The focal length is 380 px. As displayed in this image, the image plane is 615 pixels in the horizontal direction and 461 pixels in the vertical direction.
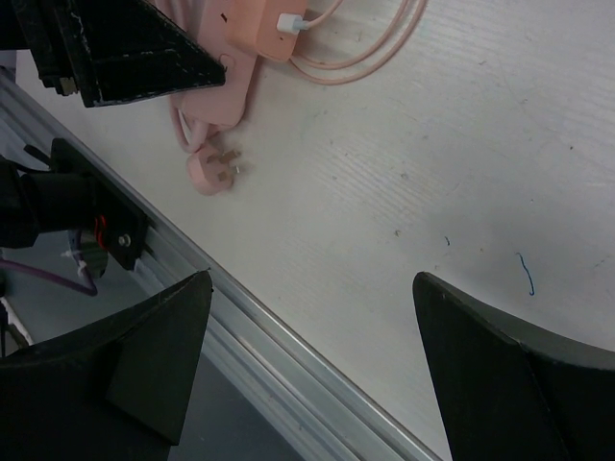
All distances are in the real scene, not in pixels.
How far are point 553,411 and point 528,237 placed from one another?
157 millimetres

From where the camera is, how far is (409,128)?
224 millimetres

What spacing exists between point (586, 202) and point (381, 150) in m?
0.112

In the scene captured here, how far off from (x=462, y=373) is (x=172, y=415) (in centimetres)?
8.4

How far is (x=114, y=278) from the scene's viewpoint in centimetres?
44.3

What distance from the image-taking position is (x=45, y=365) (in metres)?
0.060

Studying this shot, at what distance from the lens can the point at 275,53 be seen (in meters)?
0.225

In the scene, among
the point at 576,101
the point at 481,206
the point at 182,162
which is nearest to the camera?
the point at 576,101

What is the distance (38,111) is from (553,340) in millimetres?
617

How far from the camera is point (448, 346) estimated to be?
0.361 feet

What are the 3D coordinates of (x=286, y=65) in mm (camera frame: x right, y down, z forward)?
(-20, -121, 266)

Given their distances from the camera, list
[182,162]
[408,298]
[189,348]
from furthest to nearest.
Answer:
[182,162], [408,298], [189,348]

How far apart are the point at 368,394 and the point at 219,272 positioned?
0.532 feet

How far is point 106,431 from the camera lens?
7.7 centimetres

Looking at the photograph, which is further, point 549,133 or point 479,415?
point 549,133

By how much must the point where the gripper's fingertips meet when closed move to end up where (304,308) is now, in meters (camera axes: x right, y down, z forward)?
(-0.007, 0.037, 0.141)

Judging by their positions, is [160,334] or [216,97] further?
[216,97]

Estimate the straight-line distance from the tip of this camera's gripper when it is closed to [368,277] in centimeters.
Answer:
11.2

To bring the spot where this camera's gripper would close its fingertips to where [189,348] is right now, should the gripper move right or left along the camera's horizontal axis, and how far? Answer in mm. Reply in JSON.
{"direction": "left", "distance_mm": 41}

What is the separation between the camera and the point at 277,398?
1.046 feet

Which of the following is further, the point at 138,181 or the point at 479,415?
the point at 138,181

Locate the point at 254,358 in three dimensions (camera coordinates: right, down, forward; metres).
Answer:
(-0.053, 0.106, 0.328)

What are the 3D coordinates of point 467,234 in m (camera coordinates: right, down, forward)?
(0.087, -0.001, 0.214)

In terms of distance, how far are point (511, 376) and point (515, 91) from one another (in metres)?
0.167

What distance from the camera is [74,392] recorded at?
6.7 centimetres

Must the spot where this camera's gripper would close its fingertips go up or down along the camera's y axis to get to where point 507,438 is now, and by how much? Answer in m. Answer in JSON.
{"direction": "down", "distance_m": 0.024}

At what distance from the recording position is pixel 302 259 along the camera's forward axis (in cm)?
28.5
